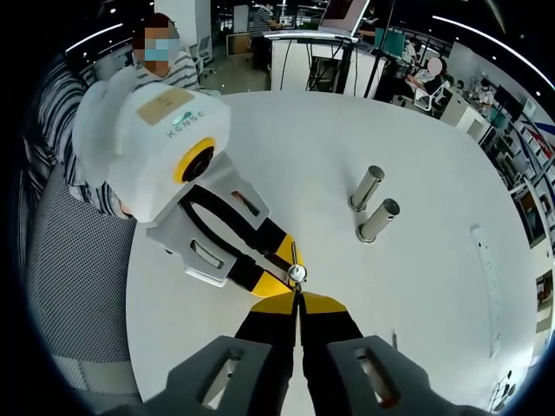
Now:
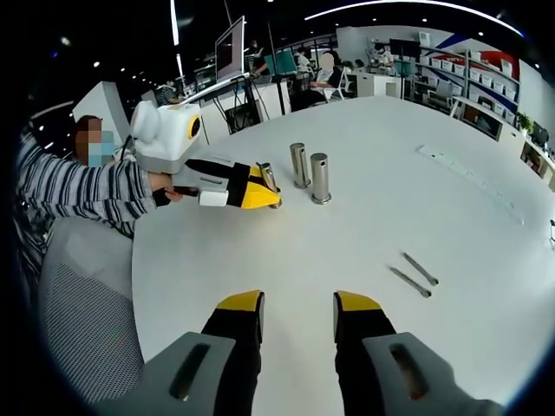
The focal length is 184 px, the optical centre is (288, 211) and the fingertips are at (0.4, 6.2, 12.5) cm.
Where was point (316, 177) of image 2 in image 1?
[375, 218]
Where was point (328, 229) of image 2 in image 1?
[352, 275]
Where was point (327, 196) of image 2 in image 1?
[372, 238]
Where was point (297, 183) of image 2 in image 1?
[353, 201]
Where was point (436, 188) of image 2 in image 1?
[460, 285]
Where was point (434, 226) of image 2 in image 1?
[432, 322]
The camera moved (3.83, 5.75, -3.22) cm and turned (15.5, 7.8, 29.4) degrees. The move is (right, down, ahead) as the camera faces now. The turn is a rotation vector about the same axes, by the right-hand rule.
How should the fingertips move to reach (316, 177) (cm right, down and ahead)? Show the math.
In image 1: (375, 218)
Lens distortion: small
Corrected for the turn = (375, 218) rotated by (-15.5, -7.8, -29.4) degrees = (353, 229)
Parallax in y = 229 - 177 = 52 px
Pixels from centre = 229 - 211 = 18 px
Depth = (focal length * move down - pixels from centre * move ahead) / parallax = (184 * 5.75 - 18 * (-3.22)) / 52 = (1058 - (-57.96)) / 52 = 1115.96 / 52 = 21.5 cm
Right of the camera = (x - centre x) * depth / focal length = (316 - 288) * 21.5 / 184 = 3.3 cm
Down from the camera = (y - centre y) * depth / focal length = (177 - 211) * 21.5 / 184 = -4.0 cm
Offset = (right, down, depth) - fingertips = (3.3, -4.0, 21.5) - (0.4, 6.2, 12.5) = (2.9, -10.2, 9.0) cm
Between the fingers? no
